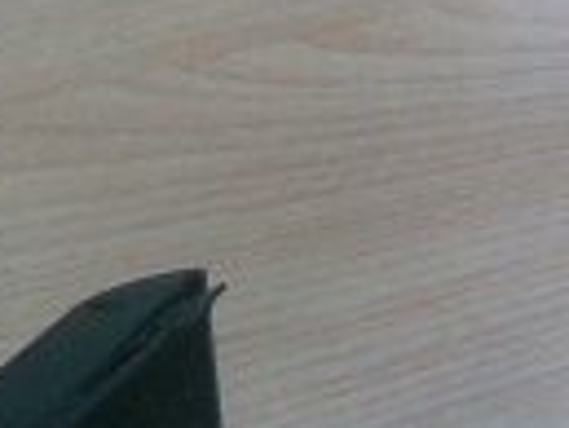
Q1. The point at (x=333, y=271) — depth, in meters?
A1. I'd estimate 0.166 meters.

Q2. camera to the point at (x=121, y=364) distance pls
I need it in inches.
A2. About 3.3 inches from the camera.

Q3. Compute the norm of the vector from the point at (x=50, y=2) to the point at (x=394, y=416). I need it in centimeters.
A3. Roughly 11.2 centimeters.

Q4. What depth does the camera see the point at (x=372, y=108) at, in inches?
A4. I'd say 7.4 inches.

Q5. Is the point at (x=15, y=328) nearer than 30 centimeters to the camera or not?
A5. yes

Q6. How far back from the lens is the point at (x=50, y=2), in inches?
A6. Maybe 8.2 inches.

